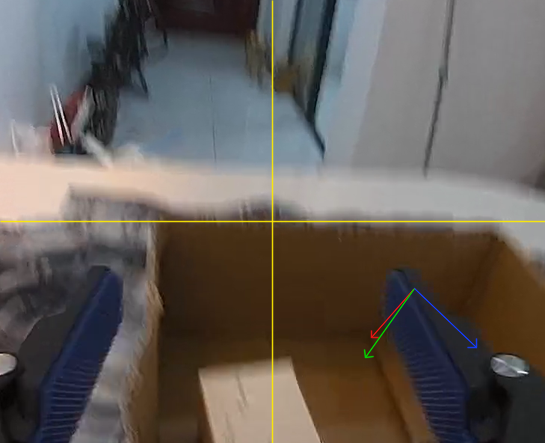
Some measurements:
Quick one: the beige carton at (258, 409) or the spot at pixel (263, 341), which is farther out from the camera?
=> the spot at pixel (263, 341)
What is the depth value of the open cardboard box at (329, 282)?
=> 25.8cm
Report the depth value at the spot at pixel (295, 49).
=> 288.9cm
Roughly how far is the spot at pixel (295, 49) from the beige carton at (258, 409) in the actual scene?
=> 297.0cm
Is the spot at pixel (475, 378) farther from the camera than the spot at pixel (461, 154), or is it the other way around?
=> the spot at pixel (461, 154)
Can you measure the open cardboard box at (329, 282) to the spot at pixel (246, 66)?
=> 327.4cm
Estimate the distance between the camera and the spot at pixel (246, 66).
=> 329.9cm
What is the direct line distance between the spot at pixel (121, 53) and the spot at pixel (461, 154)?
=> 163.8cm
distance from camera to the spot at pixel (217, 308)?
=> 25.8cm
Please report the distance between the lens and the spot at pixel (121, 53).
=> 207.0cm
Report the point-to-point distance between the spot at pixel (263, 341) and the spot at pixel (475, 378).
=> 20.9cm
